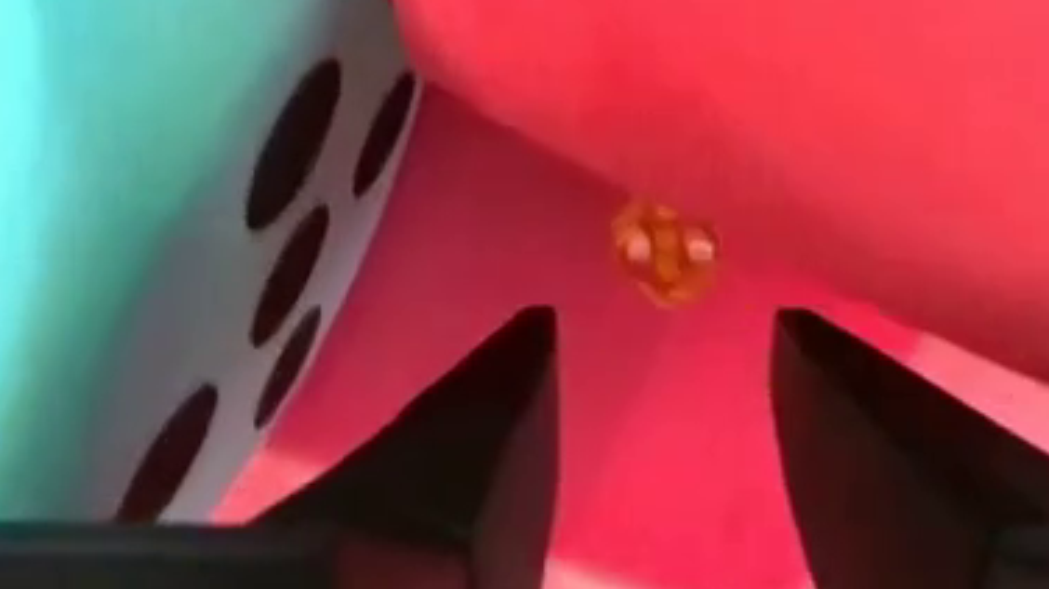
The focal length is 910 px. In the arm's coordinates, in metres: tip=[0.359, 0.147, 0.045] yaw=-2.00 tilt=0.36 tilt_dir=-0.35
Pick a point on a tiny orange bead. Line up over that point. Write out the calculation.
Tiny orange bead: pixel (662, 249)
Spot straight below the gripper: (649, 323)
Error right in the image ≈ 0.002 m
Error up in the image ≈ 0.011 m
Image right, in the arm's axes = (cos(yaw), sin(yaw)) = (cos(-2.00), sin(-2.00)) = (-0.416, -0.909)
Image up, in the arm's axes = (-sin(yaw), cos(yaw)) = (0.909, -0.416)
Move = error right × image right + error up × image up = 0.002 × (-0.416, -0.909) + 0.011 × (0.909, -0.416) = (0.009, -0.006) m
Goal = tip + move = (0.359, 0.147) + (0.009, -0.006) = (0.368, 0.141) m
Distance to move = √(0.009² + (-0.006)²) = 0.011 m
Already lined up (within 0.02 m)? 0.011 < 0.02, so yes
